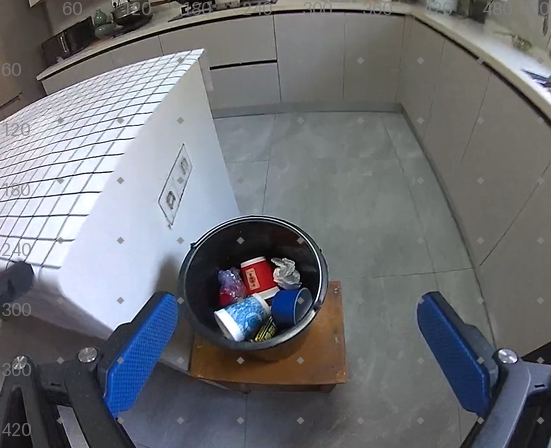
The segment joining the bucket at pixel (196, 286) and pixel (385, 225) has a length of 104.2 centimeters.
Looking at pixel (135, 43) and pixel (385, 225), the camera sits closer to pixel (385, 225).
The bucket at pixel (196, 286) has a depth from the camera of 49.3 centimeters.
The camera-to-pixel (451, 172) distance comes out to 120.5 centimeters.
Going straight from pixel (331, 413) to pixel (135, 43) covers 231.9 centimeters.
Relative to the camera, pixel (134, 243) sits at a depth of 42.4 centimeters.
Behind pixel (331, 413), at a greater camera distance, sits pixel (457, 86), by 16.5 centimeters.
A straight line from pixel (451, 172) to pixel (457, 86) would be 43.0 centimeters long.
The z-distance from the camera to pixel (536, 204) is 61.3 centimeters.
